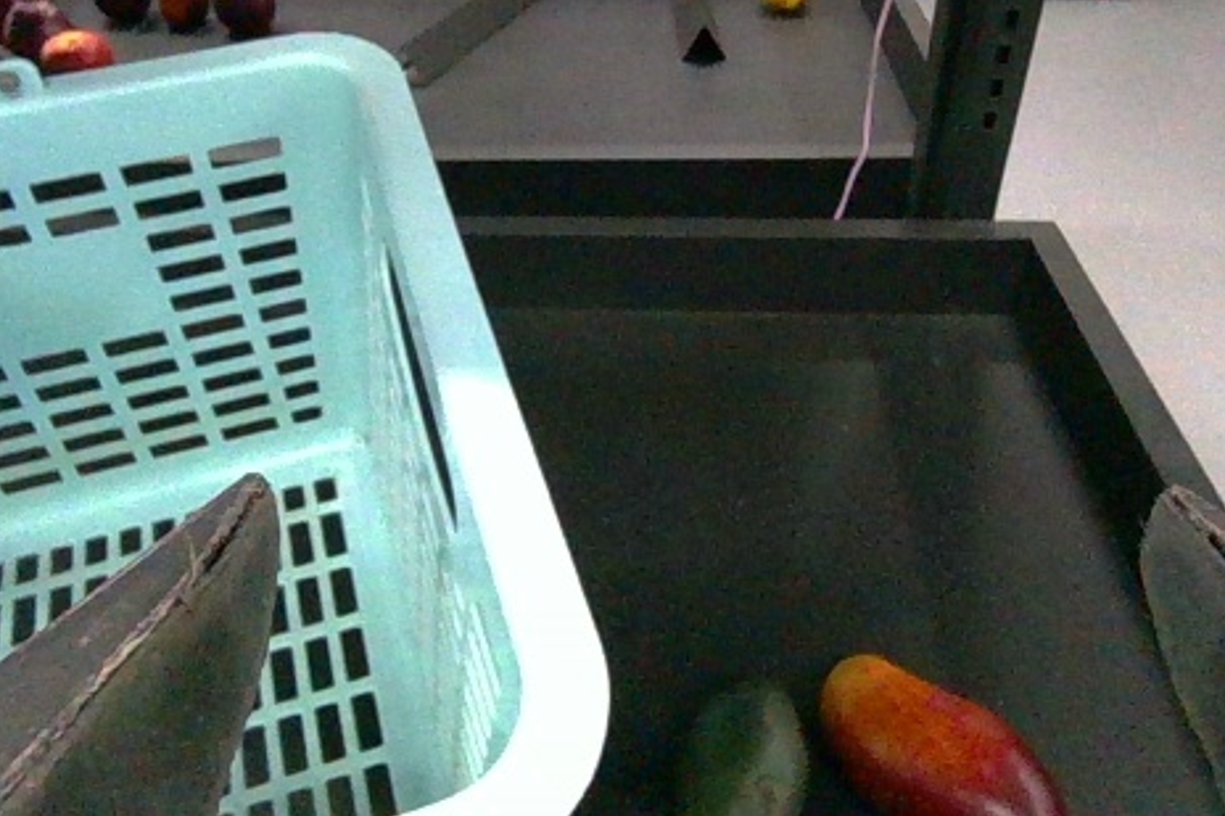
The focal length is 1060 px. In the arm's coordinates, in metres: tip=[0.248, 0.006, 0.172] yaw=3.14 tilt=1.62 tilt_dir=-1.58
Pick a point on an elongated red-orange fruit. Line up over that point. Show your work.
Elongated red-orange fruit: at (941, 761)
Where the gripper would land: below the image
Gap right in the image ≈ 0.127 m
Gap up in the image ≈ 0.238 m
Image right, in the arm's axes = (cos(yaw), sin(yaw)) = (cos(3.14), sin(3.14)) = (-1.000, 0.002)
Image up, in the arm's axes = (-sin(yaw), cos(yaw)) = (-0.002, -1.000)
Move = gap right · image right + gap up · image up = 0.127 · (-1.000, 0.002) + 0.238 · (-0.002, -1.000) = (-0.127, -0.238) m
Target = tip + move = (0.248, 0.006) + (-0.127, -0.238) = (0.121, -0.232) m
Length of the move = √((-0.127)² + (-0.238)²) = 0.270 m
Already lined up (within 0.02 m)? 0.270 ≥ 0.02, so no
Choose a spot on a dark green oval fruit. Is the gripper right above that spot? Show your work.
Dark green oval fruit: at (743, 788)
Where the gripper would land: below the image
Gap right in the image ≈ 0.038 m
Gap up in the image ≈ 0.229 m
Image right, in the arm's axes = (cos(yaw), sin(yaw)) = (cos(3.14), sin(3.14)) = (-1.000, 0.002)
Image up, in the arm's axes = (-sin(yaw), cos(yaw)) = (-0.002, -1.000)
Move = gap right · image right + gap up · image up = 0.038 · (-1.000, 0.002) + 0.229 · (-0.002, -1.000) = (-0.038, -0.229) m
Target = tip + move = (0.248, 0.006) + (-0.038, -0.229) = (0.210, -0.223) m
Length of the move = √((-0.038)² + (-0.229)²) = 0.232 m
Lined up (within 0.02 m)? 0.232 ≥ 0.02, so no
